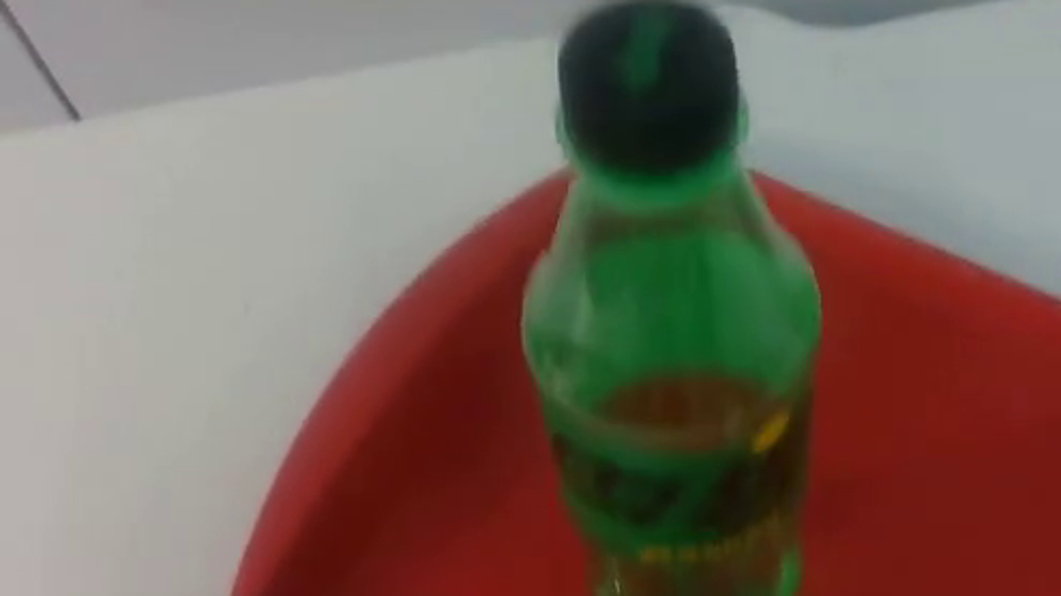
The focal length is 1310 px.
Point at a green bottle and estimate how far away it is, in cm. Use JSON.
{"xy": [669, 299], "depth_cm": 24.7}
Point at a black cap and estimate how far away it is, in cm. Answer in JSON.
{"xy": [646, 65], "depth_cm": 20.6}
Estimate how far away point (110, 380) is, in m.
0.464
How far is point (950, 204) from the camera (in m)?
0.491
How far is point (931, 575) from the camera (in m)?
0.416
